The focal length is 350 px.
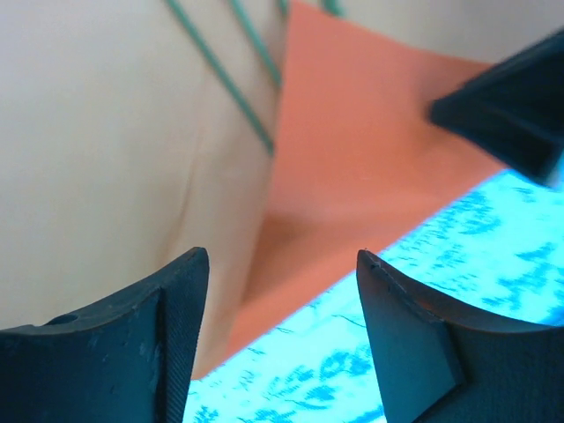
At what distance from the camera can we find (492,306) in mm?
253

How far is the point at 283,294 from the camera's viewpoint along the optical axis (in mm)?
224

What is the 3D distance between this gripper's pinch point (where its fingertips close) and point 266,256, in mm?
74

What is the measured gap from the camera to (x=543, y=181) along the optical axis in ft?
0.553

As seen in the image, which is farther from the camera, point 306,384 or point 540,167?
point 306,384

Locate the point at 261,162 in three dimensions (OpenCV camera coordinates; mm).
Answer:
(-11, -31, 220)

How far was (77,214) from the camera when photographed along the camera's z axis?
0.201 metres

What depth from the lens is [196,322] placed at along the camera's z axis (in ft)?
0.420

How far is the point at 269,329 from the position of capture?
0.733ft

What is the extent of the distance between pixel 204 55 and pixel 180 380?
0.183 meters

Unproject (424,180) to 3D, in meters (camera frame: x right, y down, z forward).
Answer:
(0.102, -0.022, 0.240)

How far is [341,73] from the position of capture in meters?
0.227

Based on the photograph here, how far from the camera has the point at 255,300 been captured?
221 millimetres

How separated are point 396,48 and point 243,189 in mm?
143

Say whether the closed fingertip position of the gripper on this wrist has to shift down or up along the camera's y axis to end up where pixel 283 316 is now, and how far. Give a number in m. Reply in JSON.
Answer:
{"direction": "down", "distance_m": 0.049}

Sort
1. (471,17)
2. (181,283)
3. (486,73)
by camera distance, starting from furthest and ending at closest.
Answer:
(471,17), (486,73), (181,283)

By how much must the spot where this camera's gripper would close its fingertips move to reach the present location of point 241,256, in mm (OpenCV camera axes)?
(-25, 10, 70)

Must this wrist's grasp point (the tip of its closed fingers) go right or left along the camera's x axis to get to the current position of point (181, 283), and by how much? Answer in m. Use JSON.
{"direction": "left", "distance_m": 0.033}

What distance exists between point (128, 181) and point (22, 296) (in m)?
0.089

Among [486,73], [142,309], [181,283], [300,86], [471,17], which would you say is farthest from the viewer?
[471,17]

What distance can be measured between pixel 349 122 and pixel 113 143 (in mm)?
149

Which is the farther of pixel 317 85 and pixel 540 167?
pixel 317 85

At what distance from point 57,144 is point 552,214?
1.136 ft

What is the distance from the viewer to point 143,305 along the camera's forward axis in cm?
8.6

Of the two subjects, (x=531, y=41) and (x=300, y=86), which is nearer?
(x=300, y=86)

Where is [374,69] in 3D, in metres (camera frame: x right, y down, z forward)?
(0.064, -0.097, 0.232)

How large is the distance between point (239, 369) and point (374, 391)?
96mm
